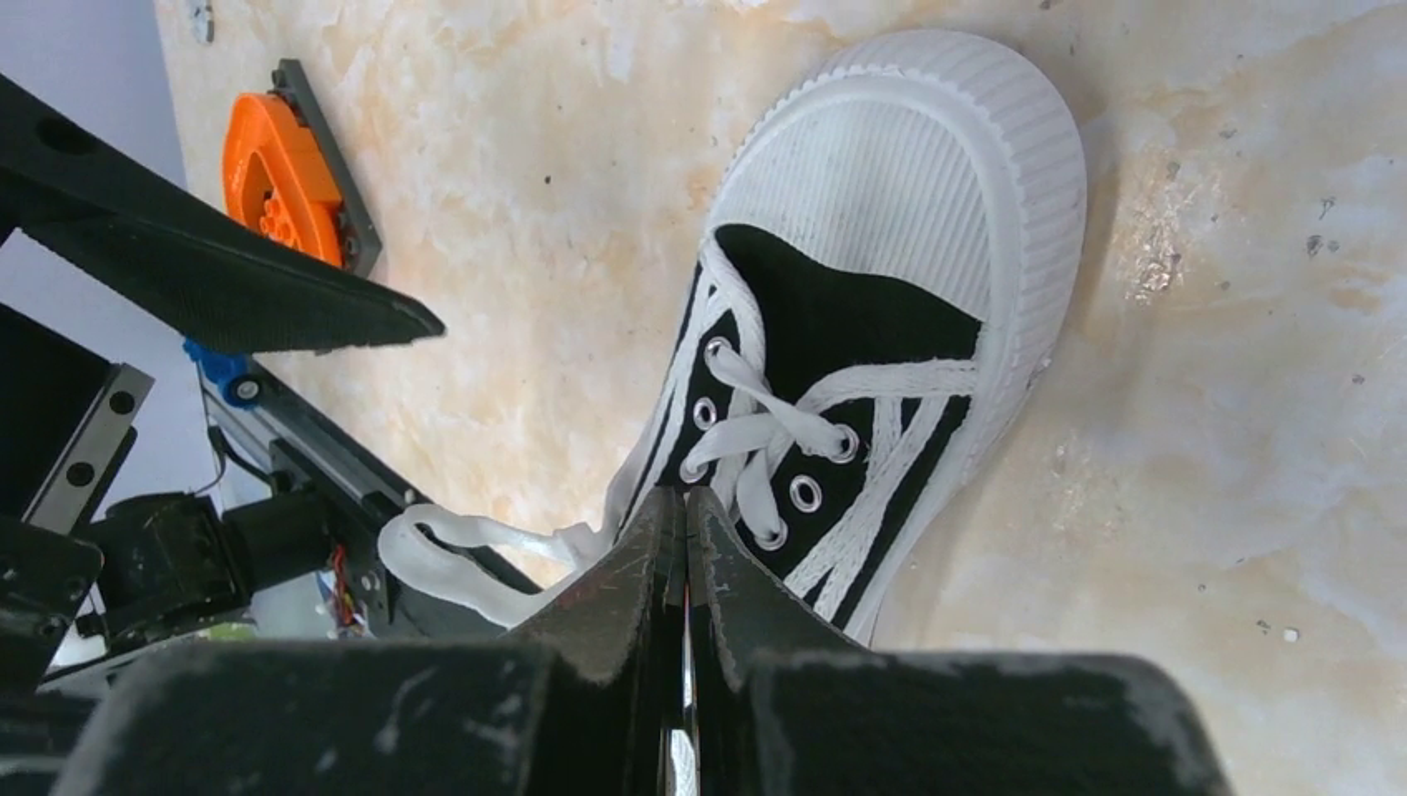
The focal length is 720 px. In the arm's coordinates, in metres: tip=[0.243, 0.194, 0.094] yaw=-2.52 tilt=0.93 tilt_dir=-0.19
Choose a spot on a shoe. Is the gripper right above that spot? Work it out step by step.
Shoe: pixel (881, 289)
Going straight down, the gripper lands at: (766, 468)
Offset right in the picture ≈ 0.021 m
Offset up in the picture ≈ 0.043 m
Picture right, in the arm's axes = (cos(yaw), sin(yaw)) = (cos(-2.52), sin(-2.52)) = (-0.813, -0.582)
Picture up, in the arm's axes = (-sin(yaw), cos(yaw)) = (0.582, -0.813)
Move = offset right · picture right + offset up · picture up = 0.021 · (-0.813, -0.582) + 0.043 · (0.582, -0.813) = (0.008, -0.047) m
New position = tip + move = (0.243, 0.194) + (0.008, -0.047) = (0.251, 0.147) m
Length of the move = √(0.008² + (-0.047)²) = 0.048 m
Lined up (within 0.02 m)? 0.048 ≥ 0.02, so no
